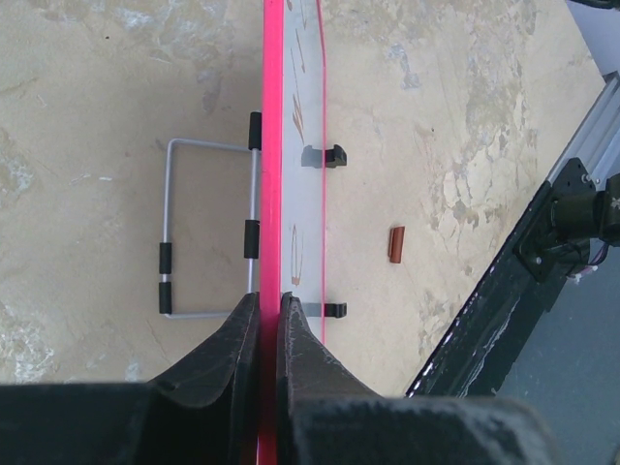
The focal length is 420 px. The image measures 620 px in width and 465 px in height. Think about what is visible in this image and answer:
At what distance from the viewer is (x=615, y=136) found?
69.9 centimetres

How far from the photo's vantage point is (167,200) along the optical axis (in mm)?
351

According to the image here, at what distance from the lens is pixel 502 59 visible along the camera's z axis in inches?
22.68

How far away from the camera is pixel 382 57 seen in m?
0.474

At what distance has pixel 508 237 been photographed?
0.568 metres

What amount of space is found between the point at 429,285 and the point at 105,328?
13.76 inches

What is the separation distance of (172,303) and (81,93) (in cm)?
18.5

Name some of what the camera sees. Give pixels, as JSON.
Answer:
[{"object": "wire stand", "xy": [197, 232]}]

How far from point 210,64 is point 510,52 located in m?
0.433

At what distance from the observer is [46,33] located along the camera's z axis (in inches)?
12.28

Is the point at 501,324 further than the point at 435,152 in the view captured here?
Yes

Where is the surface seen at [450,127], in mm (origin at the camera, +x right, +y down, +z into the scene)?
(174, -130, 523)

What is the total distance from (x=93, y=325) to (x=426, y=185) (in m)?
0.380

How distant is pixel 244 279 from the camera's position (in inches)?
15.08

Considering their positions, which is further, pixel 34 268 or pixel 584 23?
pixel 584 23

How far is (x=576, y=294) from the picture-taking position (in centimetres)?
62.7

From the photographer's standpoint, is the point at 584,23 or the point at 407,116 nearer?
the point at 407,116

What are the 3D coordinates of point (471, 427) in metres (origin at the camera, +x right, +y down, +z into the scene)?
(0.012, 0.015, 0.032)
